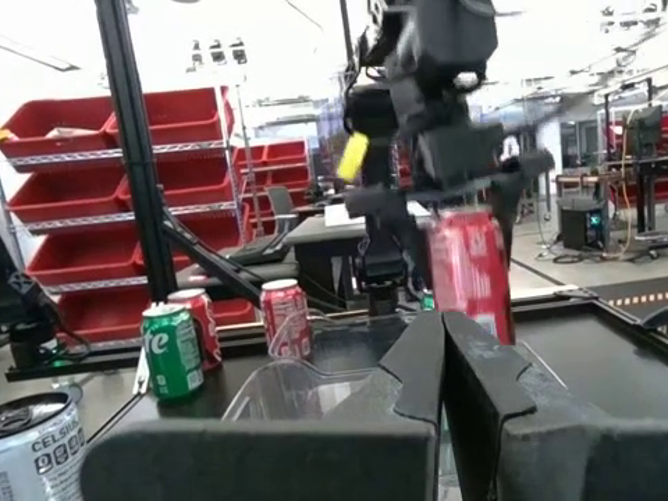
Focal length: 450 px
> Suppose a detector swapped the horizontal pixel positions of the red can near (466, 249) and the silver can near (21, 440), with x growing rightward. Would the x-value it gives the red can near (466, 249) be too large or too small?
Too small
> Which way does the silver can near (21, 440) slide in the picture if it's pulled toward the red can near (466, 249), right or left?
Right
> If a scanner read this picture from top to bottom, which of the red can near (466, 249) or the silver can near (21, 440) would get scanned first?
The red can
